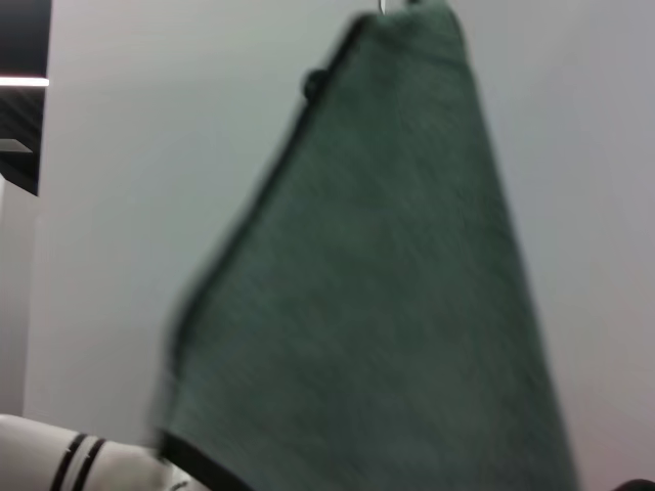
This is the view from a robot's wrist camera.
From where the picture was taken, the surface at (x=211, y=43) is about 29.7 inches away.
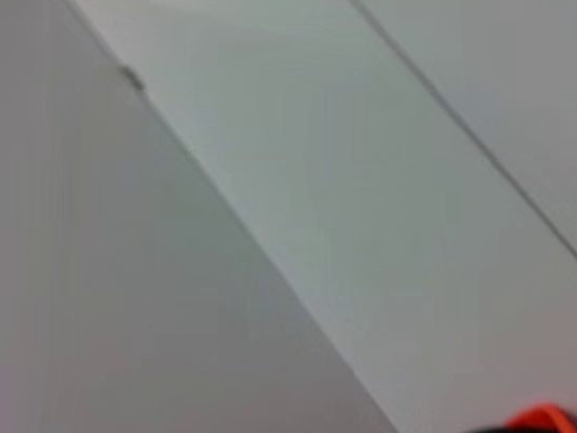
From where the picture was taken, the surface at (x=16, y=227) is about 32.4 inches away.
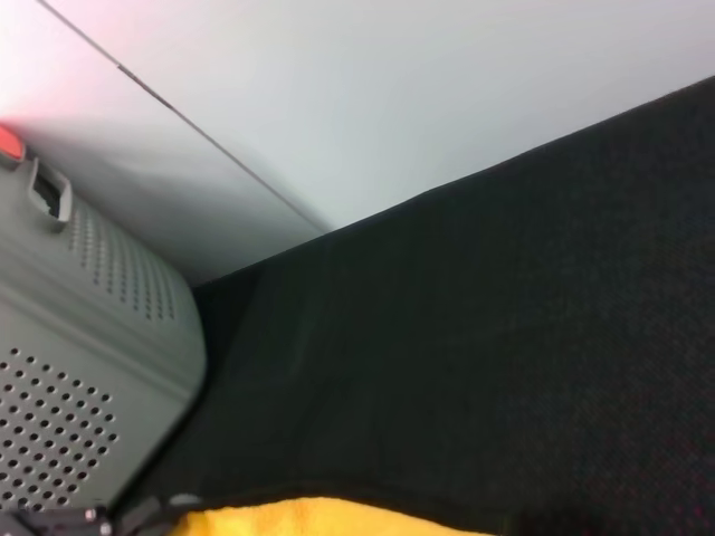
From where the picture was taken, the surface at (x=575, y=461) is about 9.6 inches away.
